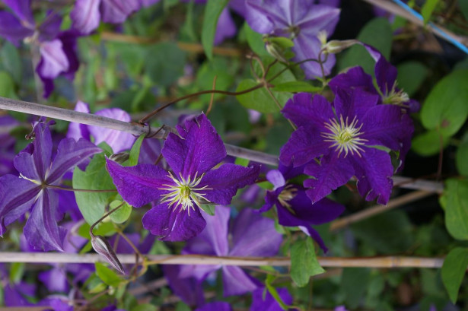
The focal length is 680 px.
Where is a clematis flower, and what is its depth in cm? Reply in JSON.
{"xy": [183, 181], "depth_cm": 42.2}
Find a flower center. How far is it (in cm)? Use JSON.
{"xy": [184, 192], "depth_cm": 42.2}
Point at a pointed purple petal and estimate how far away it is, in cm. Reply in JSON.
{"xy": [194, 148], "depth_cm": 40.9}
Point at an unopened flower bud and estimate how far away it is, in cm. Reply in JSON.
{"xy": [106, 252], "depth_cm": 42.2}
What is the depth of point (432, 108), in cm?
59.1
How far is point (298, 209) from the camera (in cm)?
49.9
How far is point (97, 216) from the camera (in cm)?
45.2
